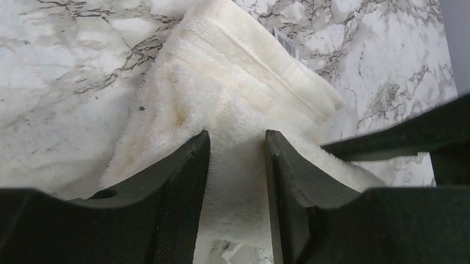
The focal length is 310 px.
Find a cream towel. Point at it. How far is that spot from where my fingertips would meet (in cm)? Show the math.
Where the fingertips would meet: pixel (235, 136), depth ≈ 14.9 cm
Cream towel: pixel (228, 87), depth ≈ 15.9 cm
Ahead = object depth - fingertip depth = 15.9 - 14.9 = 1.0 cm
Right of the fingertips ≈ -0.4 cm
Down from the fingertips ≈ -2.4 cm
Distance = √(ahead² + right² + down²) = √(1.0² + (-0.4)² + (-2.4)²) = 2.6 cm
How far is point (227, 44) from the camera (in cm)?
16.3
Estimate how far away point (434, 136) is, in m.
0.14
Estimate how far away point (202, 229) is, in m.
0.14
